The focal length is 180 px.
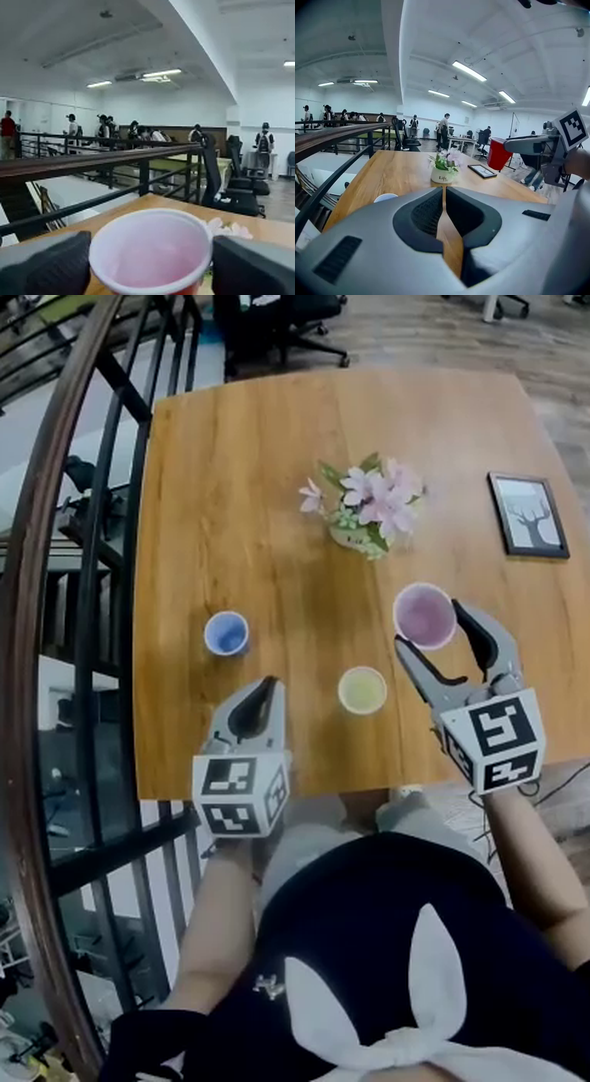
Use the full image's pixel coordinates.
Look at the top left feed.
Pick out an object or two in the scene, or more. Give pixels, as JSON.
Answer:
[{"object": "red cup", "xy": [152, 282]}]

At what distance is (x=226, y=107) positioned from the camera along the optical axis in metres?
5.33

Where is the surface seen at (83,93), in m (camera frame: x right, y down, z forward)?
(-2.167, -1.839, 5.844)

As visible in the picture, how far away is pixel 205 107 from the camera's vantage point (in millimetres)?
5624

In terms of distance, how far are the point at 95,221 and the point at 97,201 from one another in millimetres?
223

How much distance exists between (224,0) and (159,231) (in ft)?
12.76

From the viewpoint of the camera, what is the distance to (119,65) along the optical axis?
548.5cm

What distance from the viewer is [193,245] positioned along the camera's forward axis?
0.336 ft

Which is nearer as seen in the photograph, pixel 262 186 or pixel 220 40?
pixel 262 186

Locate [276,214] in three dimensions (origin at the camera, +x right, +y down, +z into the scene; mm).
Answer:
(2069, 1082, 2513)

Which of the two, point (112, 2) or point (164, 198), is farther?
point (112, 2)

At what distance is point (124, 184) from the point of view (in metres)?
3.56

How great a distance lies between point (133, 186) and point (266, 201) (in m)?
3.17

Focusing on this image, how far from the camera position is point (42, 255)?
2.45 inches

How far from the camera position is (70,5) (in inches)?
109.08

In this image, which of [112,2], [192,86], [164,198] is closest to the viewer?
[164,198]

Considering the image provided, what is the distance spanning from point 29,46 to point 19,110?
1898 mm

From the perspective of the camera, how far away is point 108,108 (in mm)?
6017
